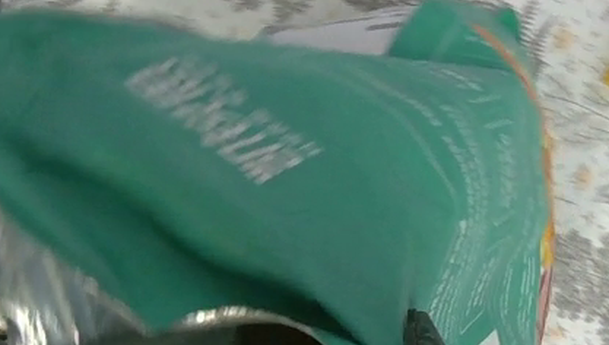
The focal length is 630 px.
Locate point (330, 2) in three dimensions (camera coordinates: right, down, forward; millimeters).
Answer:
(20, -113, 443)

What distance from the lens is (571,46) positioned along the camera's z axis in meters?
0.465

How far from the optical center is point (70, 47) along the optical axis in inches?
5.07

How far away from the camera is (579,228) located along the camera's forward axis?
0.482 meters

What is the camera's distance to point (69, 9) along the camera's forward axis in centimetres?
42.7

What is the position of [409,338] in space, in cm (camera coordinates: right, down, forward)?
(2.0, 3.2, 11.9)

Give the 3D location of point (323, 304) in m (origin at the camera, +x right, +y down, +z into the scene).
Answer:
(0.004, 0.024, 0.114)

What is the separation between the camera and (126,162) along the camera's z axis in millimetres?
121

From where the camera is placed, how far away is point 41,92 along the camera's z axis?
0.407 ft

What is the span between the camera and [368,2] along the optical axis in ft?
1.462

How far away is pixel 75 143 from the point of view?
0.122m

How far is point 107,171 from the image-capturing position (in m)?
0.121
